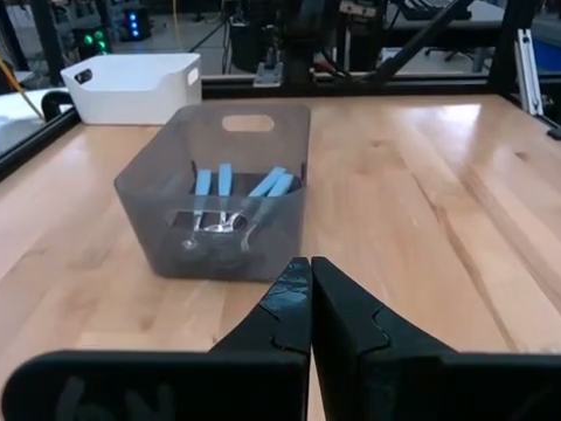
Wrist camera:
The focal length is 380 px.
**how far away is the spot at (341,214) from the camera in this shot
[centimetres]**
~37.4 cm

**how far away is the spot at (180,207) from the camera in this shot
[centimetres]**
~25.2 cm

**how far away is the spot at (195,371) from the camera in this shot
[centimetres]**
~3.5 cm

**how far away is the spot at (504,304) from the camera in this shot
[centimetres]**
~27.2 cm

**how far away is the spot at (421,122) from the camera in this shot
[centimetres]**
~57.6 cm

